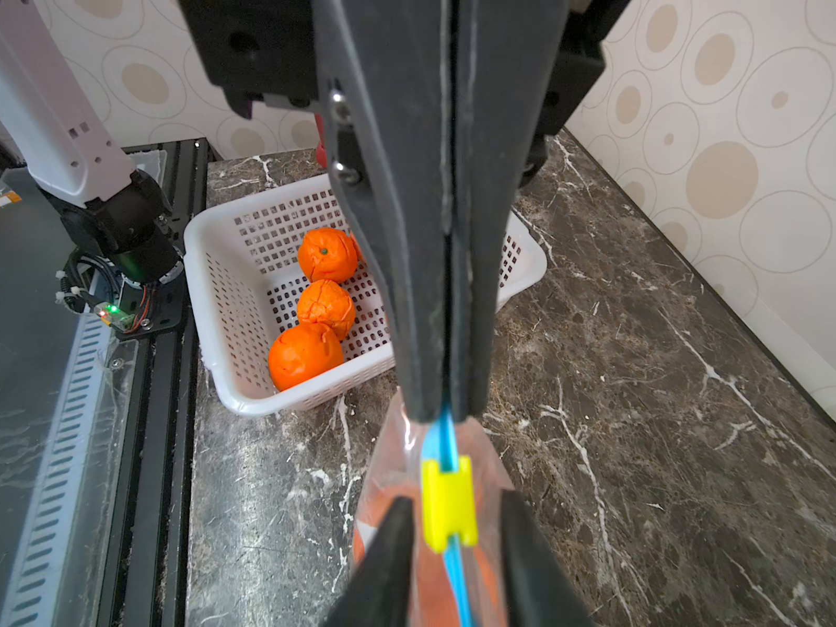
Input: how much further forward from the jaw tips to the white basket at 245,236
Output: 362mm
Input: Does the white basket appear on the left or right relative to the tool tip?
Output: Left
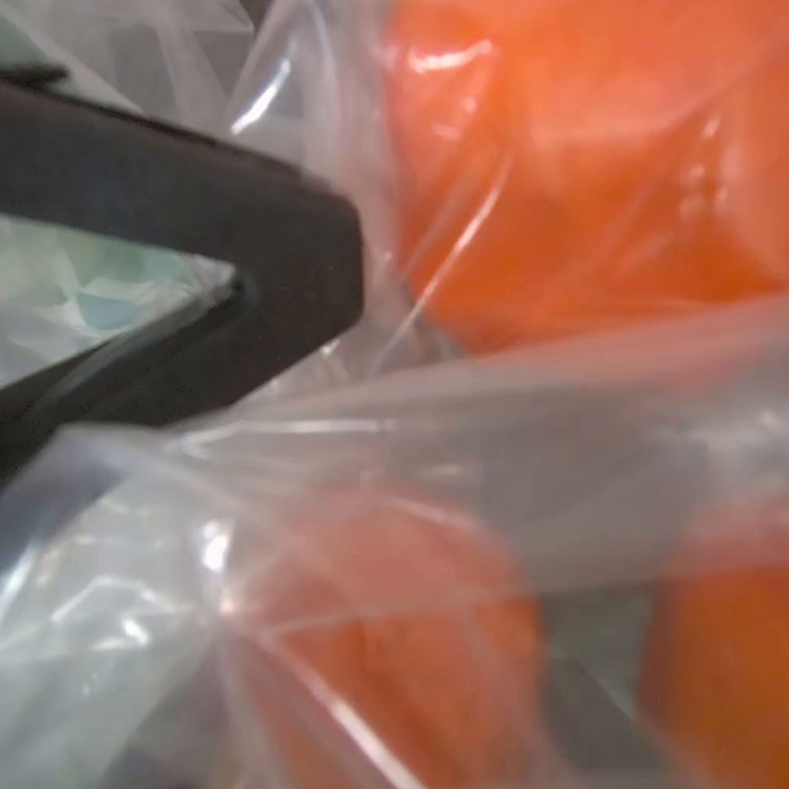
Input: Does the orange at 638,90 appear on the left or right relative to the tool tip?
Output: Right
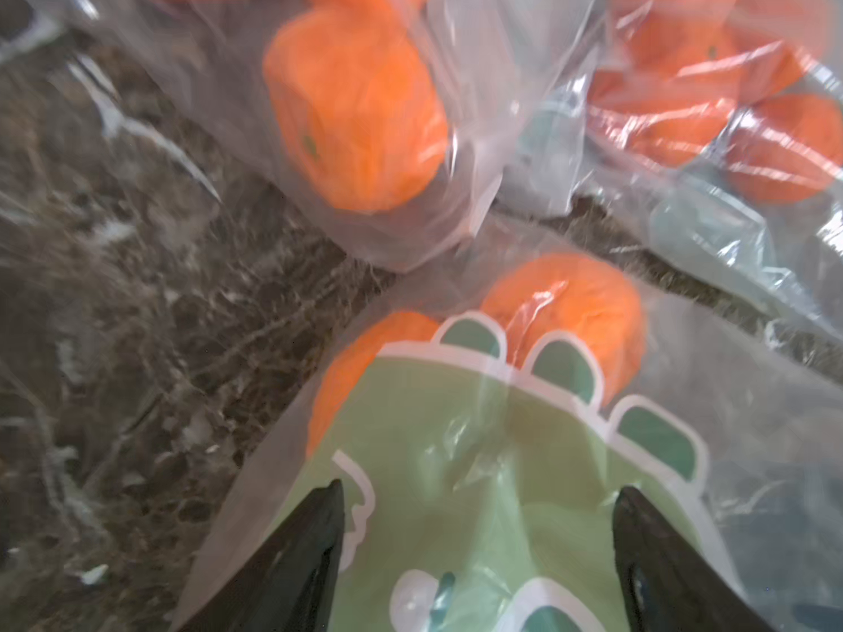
Input: Does the bag at 367,74 appear on the left or right relative to the tool tip?
Output: Left
